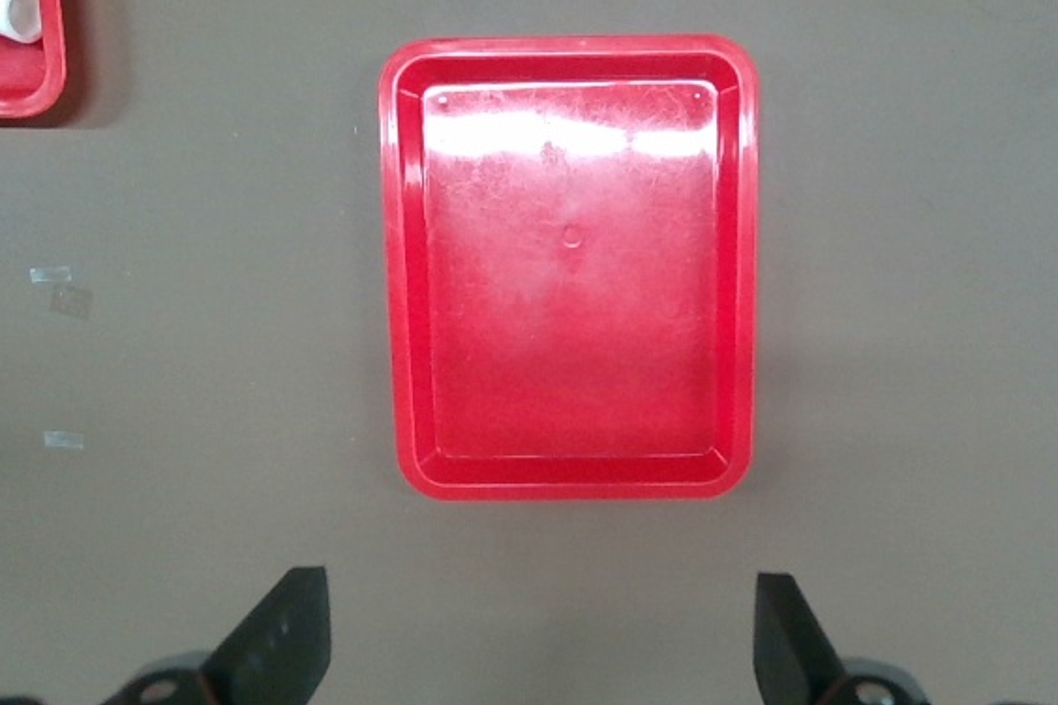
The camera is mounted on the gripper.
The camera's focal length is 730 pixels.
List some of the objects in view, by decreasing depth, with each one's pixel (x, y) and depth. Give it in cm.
1. clear tape piece: [53, 439], 57.4 cm
2. clear tape piece: [66, 299], 55.8 cm
3. clear tape piece: [55, 274], 55.5 cm
4. red plastic tray: [571, 222], 54.4 cm

